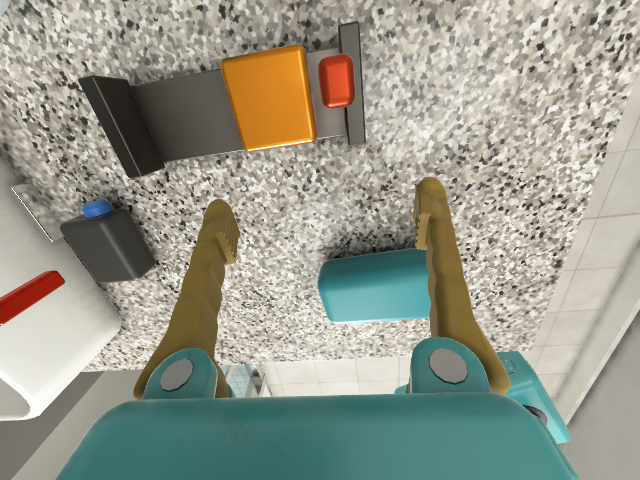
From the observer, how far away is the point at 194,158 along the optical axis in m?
0.27

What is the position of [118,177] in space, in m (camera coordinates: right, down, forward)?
(-0.230, -0.071, 0.282)

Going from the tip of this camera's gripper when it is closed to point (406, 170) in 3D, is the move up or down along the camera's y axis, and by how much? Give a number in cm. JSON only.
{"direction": "up", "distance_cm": 5.2}

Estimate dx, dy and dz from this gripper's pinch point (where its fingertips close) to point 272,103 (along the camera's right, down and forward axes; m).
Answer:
(-0.035, -0.075, 0.001)

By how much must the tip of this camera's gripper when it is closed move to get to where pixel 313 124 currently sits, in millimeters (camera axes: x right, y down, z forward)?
(-6, -63, 7)

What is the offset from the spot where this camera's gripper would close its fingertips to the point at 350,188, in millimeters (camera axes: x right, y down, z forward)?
(32, -35, 99)

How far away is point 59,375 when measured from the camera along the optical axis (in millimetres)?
303

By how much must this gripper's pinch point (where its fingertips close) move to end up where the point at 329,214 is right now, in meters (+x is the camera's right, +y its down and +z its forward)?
(0.010, -0.008, 0.115)

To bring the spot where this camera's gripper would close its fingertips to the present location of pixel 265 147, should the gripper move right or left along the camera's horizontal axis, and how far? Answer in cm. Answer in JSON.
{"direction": "left", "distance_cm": 4.4}

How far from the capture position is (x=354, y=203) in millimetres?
282

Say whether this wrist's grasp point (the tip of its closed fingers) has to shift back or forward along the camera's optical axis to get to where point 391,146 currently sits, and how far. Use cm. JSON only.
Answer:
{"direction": "forward", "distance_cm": 7.6}

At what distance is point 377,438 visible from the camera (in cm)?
4.6

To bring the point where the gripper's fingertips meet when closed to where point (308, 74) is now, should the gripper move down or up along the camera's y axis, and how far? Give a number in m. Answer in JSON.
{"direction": "up", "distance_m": 0.092}

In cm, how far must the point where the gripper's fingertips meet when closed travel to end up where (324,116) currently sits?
10.8

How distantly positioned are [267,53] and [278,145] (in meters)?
0.06

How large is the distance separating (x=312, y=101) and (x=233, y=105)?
5.7 centimetres

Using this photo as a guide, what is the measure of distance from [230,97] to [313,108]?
5.9 cm

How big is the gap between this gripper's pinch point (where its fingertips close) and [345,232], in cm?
12.9

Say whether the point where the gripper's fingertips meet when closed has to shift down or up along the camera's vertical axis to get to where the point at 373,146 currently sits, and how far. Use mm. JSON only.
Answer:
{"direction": "up", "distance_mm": 73}

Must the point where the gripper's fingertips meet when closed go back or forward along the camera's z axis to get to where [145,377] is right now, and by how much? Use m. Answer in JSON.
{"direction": "back", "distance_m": 0.099}
